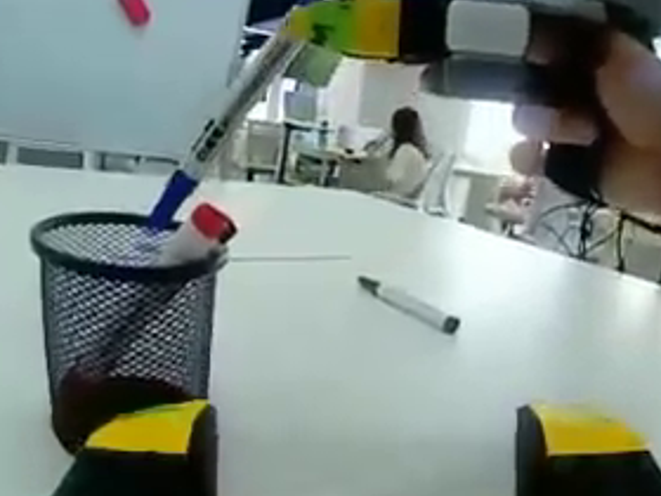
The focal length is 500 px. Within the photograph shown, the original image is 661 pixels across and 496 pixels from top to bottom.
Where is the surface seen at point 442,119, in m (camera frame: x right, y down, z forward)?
(1.207, -1.374, 5.160)

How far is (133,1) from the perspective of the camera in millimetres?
1175

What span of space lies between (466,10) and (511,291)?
1.529ft

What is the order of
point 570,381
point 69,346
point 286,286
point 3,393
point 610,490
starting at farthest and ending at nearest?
1. point 286,286
2. point 570,381
3. point 3,393
4. point 69,346
5. point 610,490

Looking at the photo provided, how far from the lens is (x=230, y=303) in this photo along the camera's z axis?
42.5 centimetres

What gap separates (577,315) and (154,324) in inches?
19.10

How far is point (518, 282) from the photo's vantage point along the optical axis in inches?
25.14

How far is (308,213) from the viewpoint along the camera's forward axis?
91.4cm

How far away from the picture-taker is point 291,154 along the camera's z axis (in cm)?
413.5

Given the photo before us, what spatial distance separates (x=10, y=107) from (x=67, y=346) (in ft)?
4.045

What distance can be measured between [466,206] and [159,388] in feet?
15.122

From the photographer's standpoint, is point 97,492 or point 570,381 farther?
point 570,381

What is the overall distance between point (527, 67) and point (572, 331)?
1.162ft

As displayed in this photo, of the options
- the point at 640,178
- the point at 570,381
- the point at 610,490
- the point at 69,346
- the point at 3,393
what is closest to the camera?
the point at 610,490

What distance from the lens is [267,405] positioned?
279 millimetres

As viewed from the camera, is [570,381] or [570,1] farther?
[570,381]

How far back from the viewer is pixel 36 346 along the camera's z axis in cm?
28.1

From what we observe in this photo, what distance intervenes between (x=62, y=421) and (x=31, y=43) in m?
1.251

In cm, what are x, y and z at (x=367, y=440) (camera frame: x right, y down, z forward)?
(1.9, 10.5, 25.7)

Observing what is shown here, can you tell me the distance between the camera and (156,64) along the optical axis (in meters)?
1.270

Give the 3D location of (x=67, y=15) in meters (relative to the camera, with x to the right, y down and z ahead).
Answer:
(-0.712, -0.595, 1.091)

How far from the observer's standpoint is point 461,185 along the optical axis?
4.599 m

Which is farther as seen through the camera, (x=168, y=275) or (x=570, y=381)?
(x=570, y=381)
